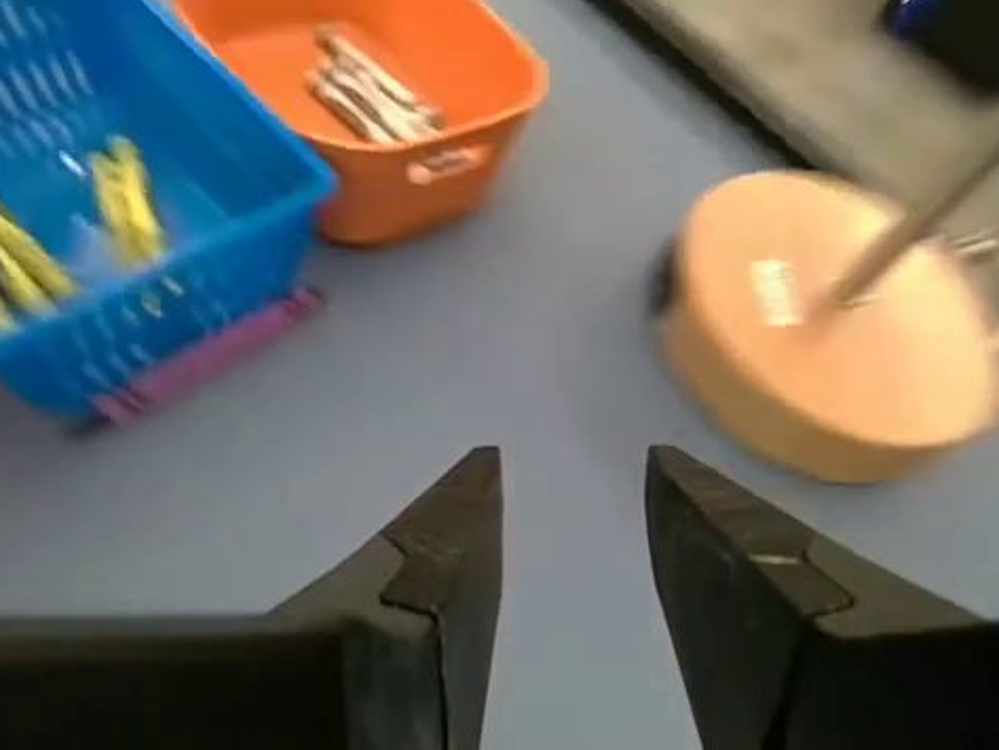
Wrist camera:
the blue tray at x=5, y=75 depth estimate (cm):
25.0
sideways offset of the blue tray at x=5, y=75 from fingertips (cm; count right as positive):
-19.8
Up/down to aim the jaws at the blue tray at x=5, y=75 (camera frame):
up
